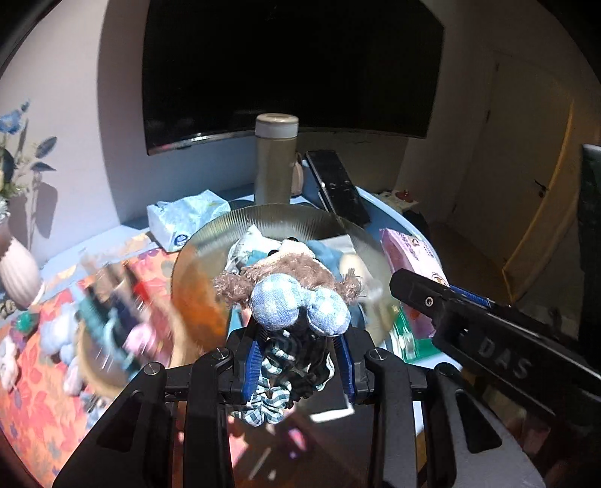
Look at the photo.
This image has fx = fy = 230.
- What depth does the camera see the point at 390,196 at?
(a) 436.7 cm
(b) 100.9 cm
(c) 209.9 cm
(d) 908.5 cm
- b
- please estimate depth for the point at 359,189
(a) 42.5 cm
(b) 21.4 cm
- a
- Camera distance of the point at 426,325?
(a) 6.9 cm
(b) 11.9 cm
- b
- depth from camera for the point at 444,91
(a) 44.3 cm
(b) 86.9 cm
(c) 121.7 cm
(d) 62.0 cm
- b
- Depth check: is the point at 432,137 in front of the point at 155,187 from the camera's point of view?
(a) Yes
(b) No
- b
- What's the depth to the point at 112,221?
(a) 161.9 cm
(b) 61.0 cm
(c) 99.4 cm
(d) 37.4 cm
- d
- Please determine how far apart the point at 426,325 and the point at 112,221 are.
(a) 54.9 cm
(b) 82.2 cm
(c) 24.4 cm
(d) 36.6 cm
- a
